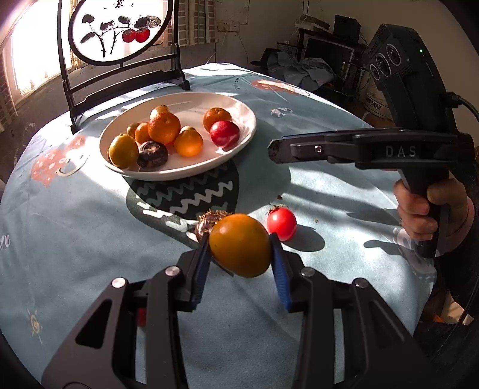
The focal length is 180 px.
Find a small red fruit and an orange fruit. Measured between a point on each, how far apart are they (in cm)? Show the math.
Small red fruit: at (225, 133), depth ~ 23.1 cm
Orange fruit: at (240, 246), depth ~ 9.8 cm
Gap across the image ~ 10.7 cm
Depth gap = 23.1 - 9.8 = 13.3 cm
Straight-line distance = sqrt(gap across the image**2 + depth gap**2) = sqrt(10.7**2 + 13.3**2) = 17.1 cm
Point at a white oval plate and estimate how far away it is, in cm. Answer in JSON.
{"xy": [188, 106], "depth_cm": 34.6}
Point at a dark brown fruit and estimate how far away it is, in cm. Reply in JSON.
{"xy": [153, 154], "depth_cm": 20.7}
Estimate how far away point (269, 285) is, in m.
0.143
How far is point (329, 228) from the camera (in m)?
0.184
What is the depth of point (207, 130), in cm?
26.9
